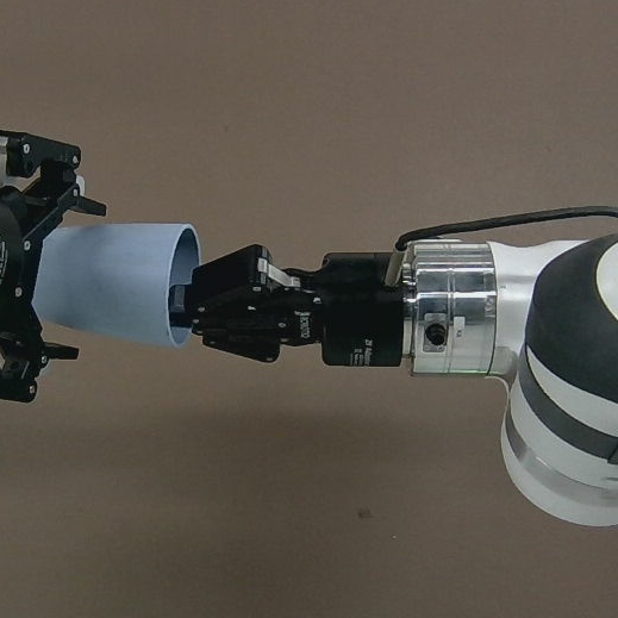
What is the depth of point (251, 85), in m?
0.88
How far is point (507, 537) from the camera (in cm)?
84.1
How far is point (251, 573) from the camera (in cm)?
83.6
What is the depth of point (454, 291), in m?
0.48
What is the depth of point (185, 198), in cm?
86.8
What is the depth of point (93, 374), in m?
0.85
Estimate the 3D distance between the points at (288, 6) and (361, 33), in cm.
8.4
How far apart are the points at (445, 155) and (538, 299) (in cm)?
51.7
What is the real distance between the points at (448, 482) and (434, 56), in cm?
45.7
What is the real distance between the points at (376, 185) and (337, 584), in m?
0.42
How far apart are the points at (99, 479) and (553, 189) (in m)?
0.57
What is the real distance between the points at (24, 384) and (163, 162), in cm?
46.1
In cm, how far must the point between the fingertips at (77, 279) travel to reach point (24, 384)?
8.7
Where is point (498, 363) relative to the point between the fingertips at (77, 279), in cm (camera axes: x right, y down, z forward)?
26.4, 5.4, -1.9
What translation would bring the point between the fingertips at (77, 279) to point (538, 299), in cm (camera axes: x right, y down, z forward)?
24.7, 1.8, -12.5
